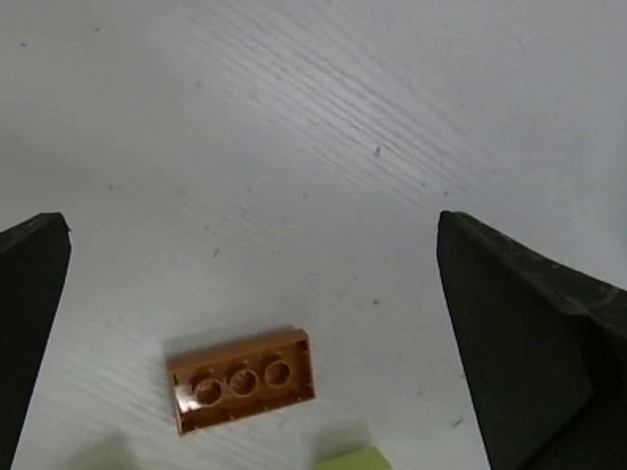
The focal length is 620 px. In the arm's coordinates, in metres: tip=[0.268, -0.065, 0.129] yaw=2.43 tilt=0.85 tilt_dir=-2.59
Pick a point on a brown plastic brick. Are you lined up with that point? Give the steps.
Brown plastic brick: pixel (238, 380)
Going straight down, the gripper lands at: (167, 172)
Offset right in the image ≈ 0.028 m
Offset up in the image ≈ -0.094 m
Image right, in the arm's axes = (cos(yaw), sin(yaw)) = (cos(2.43), sin(2.43)) = (-0.757, 0.653)
Image up, in the arm's axes = (-sin(yaw), cos(yaw)) = (-0.653, -0.757)
Move = offset right × image right + offset up × image up = 0.028 × (-0.757, 0.653) + (-0.094) × (-0.653, -0.757) = (0.040, 0.089) m
Target = tip + move = (0.268, -0.065) + (0.040, 0.089) = (0.308, 0.024) m
Length of the move = √(0.040² + 0.089²) = 0.098 m
Lined up (within 0.02 m)? 0.098 ≥ 0.02, so no
